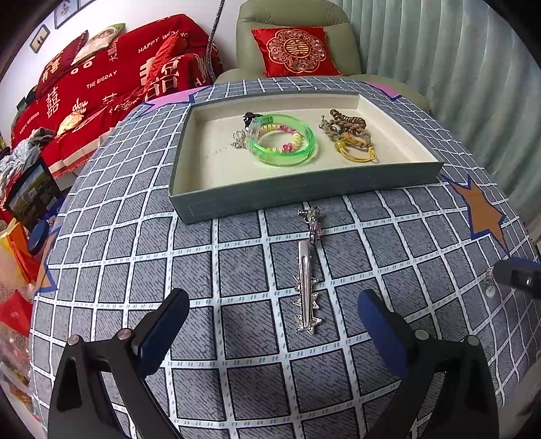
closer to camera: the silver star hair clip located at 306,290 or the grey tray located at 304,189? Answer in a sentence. The closer one is the silver star hair clip.
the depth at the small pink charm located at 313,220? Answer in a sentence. The camera is 168 millimeters from the small pink charm located at 313,220.
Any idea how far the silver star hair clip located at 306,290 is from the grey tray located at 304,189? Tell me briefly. Best guess: 82 millimeters.
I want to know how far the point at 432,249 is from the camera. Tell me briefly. 150 millimeters.
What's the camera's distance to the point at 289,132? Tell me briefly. Depth: 244 millimeters.
